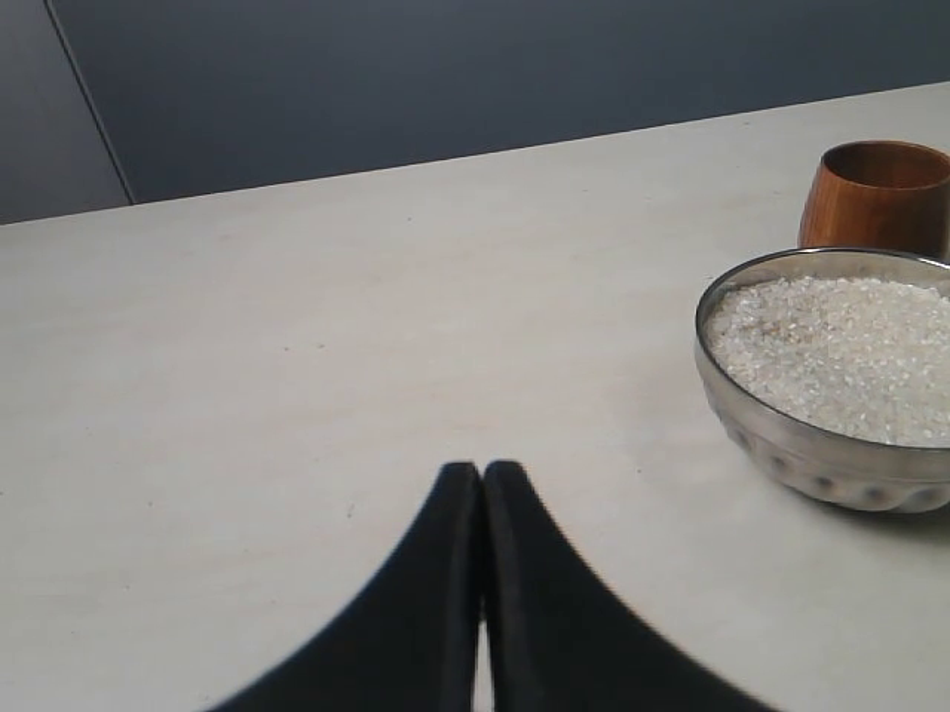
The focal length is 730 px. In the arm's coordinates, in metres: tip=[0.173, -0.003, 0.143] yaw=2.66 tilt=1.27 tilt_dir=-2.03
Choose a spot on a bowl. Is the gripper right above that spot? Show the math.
Bowl: at (852, 473)
Where the gripper would land: below the picture
Error right in the picture: about 0.129 m
Error up in the picture: about 0.103 m
Picture right, in the arm's axes = (cos(yaw), sin(yaw)) = (cos(2.66), sin(2.66)) = (-0.886, 0.463)
Picture up, in the arm's axes = (-sin(yaw), cos(yaw)) = (-0.463, -0.886)
Move = error right * picture right + error up * picture up = 0.129 * (-0.886, 0.463) + 0.103 * (-0.463, -0.886) = (-0.162, -0.032) m
New position = tip + move = (0.173, -0.003) + (-0.162, -0.032) = (0.011, -0.035) m
Length of the move = sqrt((-0.162)^2 + (-0.032)^2) = 0.165 m
Lined up (within 0.02 m)? 0.165 >= 0.02, so no
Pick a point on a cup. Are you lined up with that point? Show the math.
Cup: at (879, 193)
Where the gripper would land: below the picture
Error right in the picture: about 0.201 m
Error up in the picture: about 0.264 m
Picture right, in the arm's axes = (cos(yaw), sin(yaw)) = (cos(2.66), sin(2.66)) = (-0.886, 0.463)
Picture up, in the arm's axes = (-sin(yaw), cos(yaw)) = (-0.463, -0.886)
Move = error right * picture right + error up * picture up = 0.201 * (-0.886, 0.463) + 0.264 * (-0.463, -0.886) = (-0.300, -0.141) m
New position = tip + move = (0.173, -0.003) + (-0.300, -0.141) = (-0.127, -0.144) m
Length of the move = sqrt((-0.300)^2 + (-0.141)^2) = 0.331 m
Lined up (within 0.02 m)? 0.331 >= 0.02, so no
